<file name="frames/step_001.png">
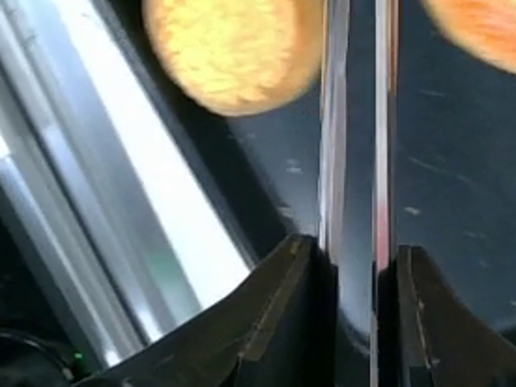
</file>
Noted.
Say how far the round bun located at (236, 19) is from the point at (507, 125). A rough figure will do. Somewhere around 114 millimetres.
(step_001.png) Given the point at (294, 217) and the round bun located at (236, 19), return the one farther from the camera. It's the point at (294, 217).
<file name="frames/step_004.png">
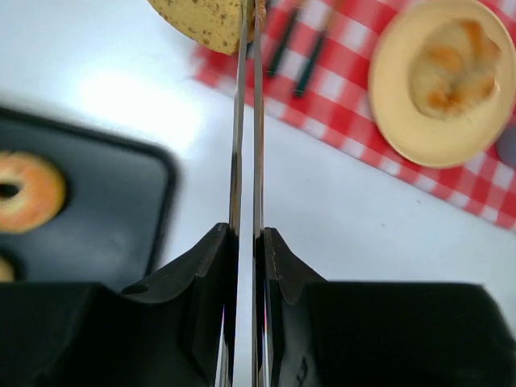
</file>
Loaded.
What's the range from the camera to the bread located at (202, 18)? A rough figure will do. Roughly 193 millimetres.
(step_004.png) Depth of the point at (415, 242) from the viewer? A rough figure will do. Roughly 438 millimetres.
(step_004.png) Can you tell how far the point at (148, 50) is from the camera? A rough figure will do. Roughly 345 millimetres from the viewpoint.
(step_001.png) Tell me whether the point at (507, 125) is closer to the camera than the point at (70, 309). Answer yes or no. Yes.
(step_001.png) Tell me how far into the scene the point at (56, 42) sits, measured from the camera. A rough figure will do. It's roughly 310 millimetres from the lens.
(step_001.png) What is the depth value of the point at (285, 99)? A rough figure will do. Roughly 265 millimetres from the viewpoint.
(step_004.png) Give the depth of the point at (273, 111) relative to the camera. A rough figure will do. The depth is 367 millimetres.
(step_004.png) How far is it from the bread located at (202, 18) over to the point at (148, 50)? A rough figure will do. 182 millimetres or so.
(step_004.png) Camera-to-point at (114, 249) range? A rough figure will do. 377 millimetres or so.
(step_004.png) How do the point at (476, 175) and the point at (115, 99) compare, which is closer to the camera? The nearer one is the point at (115, 99).
